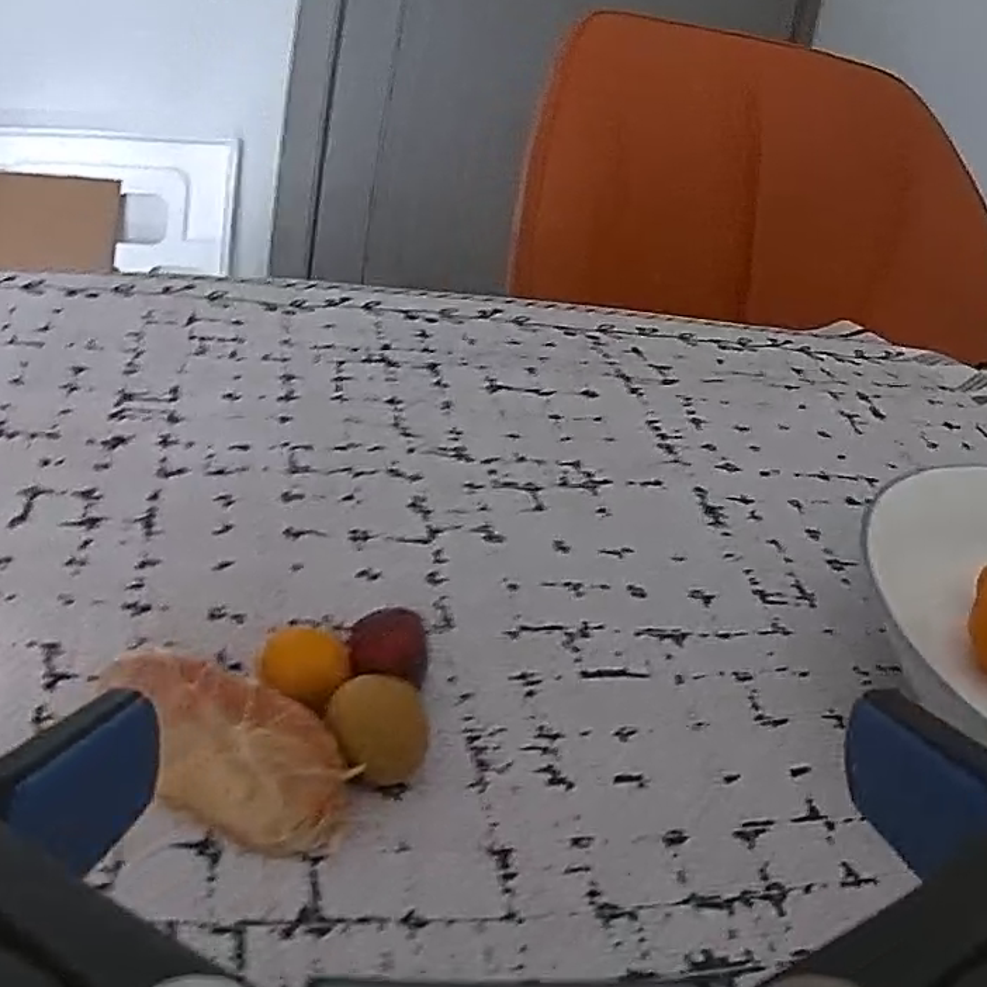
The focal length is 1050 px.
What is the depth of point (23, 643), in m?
0.251
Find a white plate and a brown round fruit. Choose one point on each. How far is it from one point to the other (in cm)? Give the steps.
White plate: at (927, 542), depth ≈ 34.2 cm
Brown round fruit: at (380, 726), depth ≈ 23.8 cm
Offset across the image ≈ 17.8 cm
Depth offset = 34.2 - 23.8 = 10.4 cm
Straight-line distance = sqrt(offset across the image^2 + depth offset^2) = sqrt(17.8^2 + 10.4^2) = 20.6 cm
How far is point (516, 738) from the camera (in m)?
0.266
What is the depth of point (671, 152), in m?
0.779
